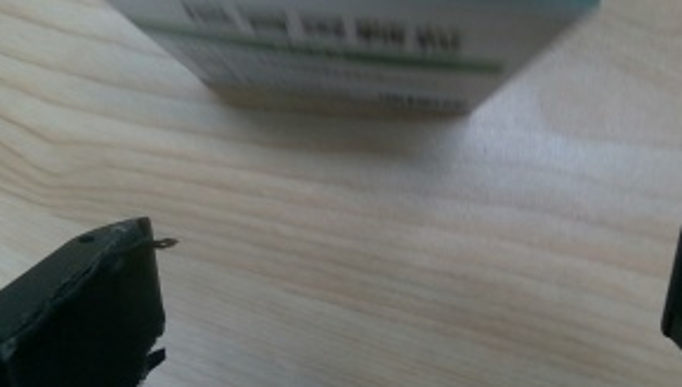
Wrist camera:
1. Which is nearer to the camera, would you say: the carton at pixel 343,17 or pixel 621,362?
the carton at pixel 343,17
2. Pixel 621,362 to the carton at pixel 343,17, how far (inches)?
4.6 in
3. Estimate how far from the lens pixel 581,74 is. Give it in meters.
0.136 m
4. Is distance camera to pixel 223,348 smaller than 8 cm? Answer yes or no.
no
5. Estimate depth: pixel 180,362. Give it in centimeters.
13.5 cm
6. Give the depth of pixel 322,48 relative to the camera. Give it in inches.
3.7 in
